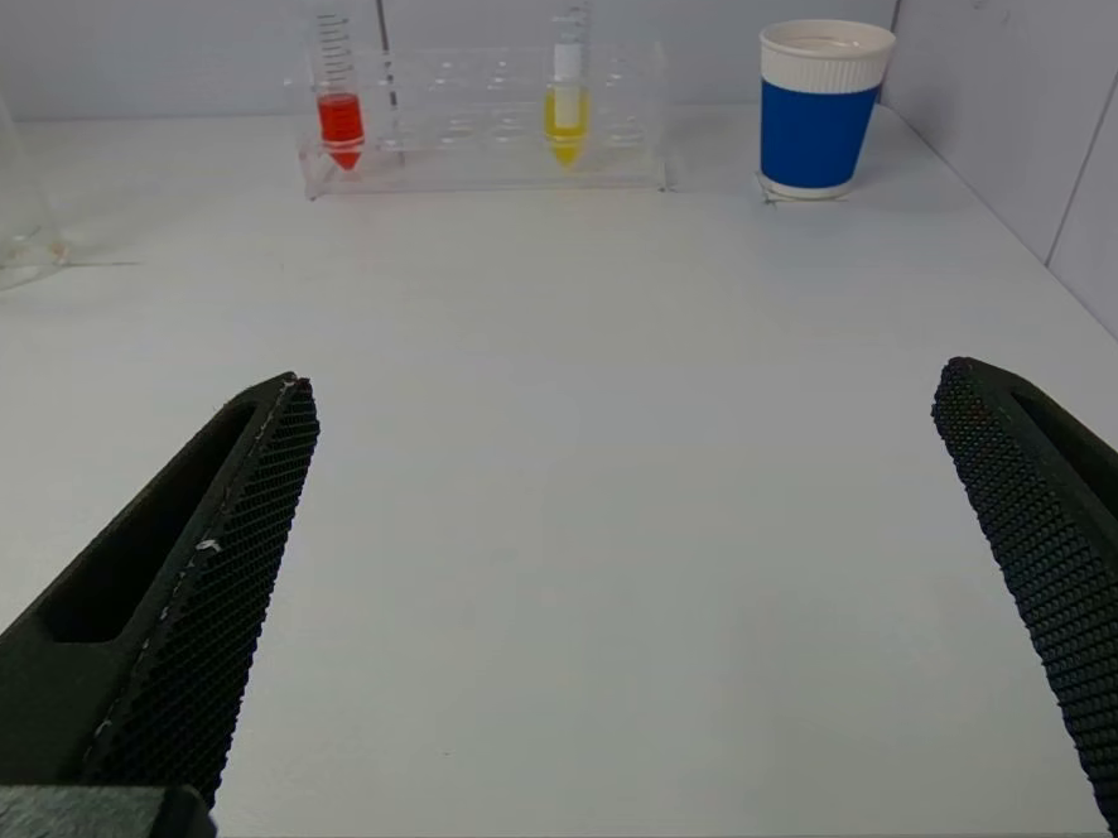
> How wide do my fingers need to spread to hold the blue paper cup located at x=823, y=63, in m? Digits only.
0.063
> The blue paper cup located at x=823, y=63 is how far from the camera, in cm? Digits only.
45.6
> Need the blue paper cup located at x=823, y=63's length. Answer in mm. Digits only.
109
